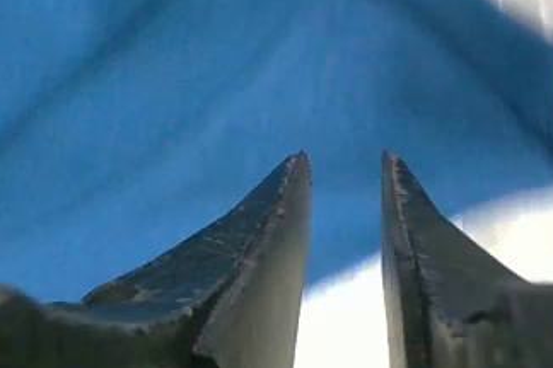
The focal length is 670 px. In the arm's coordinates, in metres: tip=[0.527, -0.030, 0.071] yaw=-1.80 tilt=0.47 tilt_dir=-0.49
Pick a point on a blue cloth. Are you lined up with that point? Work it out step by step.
Blue cloth: at (64, 24)
Where the gripper would land: (327, 82)
Error right in the picture ≈ -0.070 m
Error up in the picture ≈ 0.022 m
Picture right, in the arm's axes = (cos(yaw), sin(yaw)) = (cos(-1.80), sin(-1.80)) = (-0.227, -0.974)
Picture up, in the arm's axes = (-sin(yaw), cos(yaw)) = (0.974, -0.227)
Move = error right · picture right + error up · picture up = -0.070 · (-0.227, -0.974) + 0.022 · (0.974, -0.227) = (0.037, 0.063) m
New position = tip + move = (0.527, -0.030) + (0.037, 0.063) = (0.564, 0.033) m
Length of the move = √(0.037² + 0.063²) = 0.073 m
Lined up (within 0.02 m)? 0.073 ≥ 0.02, so no
